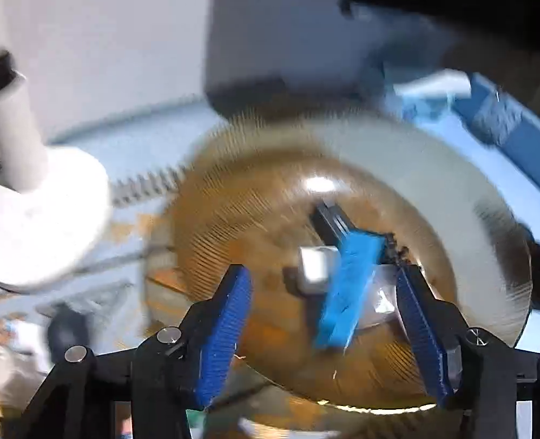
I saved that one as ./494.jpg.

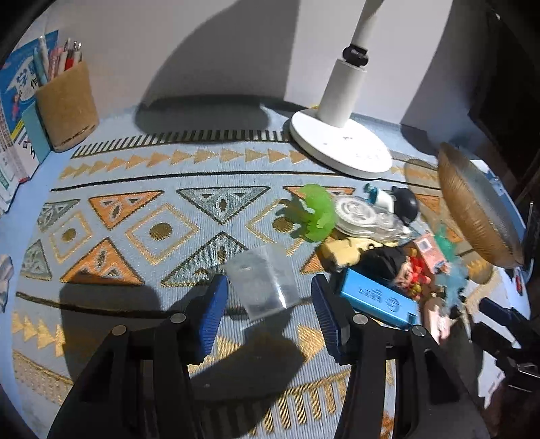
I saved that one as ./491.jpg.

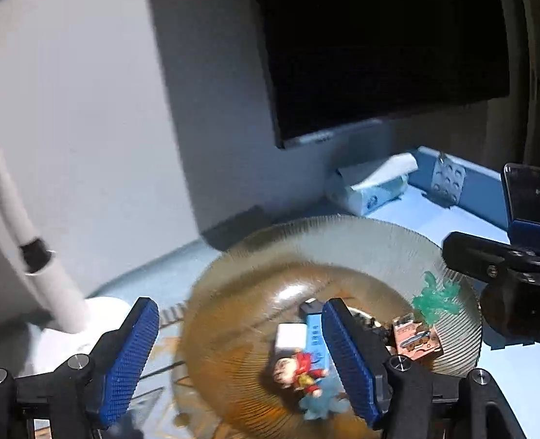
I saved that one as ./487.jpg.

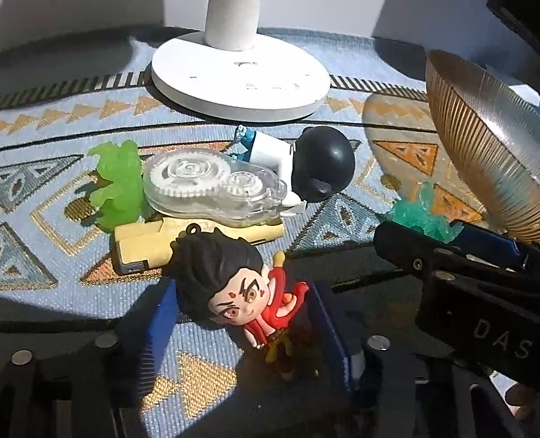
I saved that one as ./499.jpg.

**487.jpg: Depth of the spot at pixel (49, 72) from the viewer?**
Around 23.7 centimeters.

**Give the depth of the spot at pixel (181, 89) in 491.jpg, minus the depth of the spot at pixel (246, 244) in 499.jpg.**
13.4 centimeters.

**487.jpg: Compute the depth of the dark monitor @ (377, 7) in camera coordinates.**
Around 31.3 centimeters.

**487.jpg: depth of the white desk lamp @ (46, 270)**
Around 24.9 centimeters.

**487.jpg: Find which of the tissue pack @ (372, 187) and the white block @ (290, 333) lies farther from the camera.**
The tissue pack.

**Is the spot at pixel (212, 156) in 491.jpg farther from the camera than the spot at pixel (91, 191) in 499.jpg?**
Yes.

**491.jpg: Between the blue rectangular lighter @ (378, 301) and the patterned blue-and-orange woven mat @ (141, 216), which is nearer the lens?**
The blue rectangular lighter.

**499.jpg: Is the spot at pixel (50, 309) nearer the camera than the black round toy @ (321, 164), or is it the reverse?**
The spot at pixel (50, 309).

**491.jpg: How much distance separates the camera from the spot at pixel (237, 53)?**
Around 22.2 centimeters.

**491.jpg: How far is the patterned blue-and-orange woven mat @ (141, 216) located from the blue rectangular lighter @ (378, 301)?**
Around 19.7 centimeters.

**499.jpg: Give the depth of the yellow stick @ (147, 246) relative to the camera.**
Around 12.0 centimeters.

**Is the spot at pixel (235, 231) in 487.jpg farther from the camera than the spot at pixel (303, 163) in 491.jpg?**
Yes.

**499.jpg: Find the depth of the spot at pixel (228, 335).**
Around 11.8 centimeters.

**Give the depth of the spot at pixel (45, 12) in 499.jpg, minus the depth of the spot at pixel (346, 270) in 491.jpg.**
4.9 centimeters.

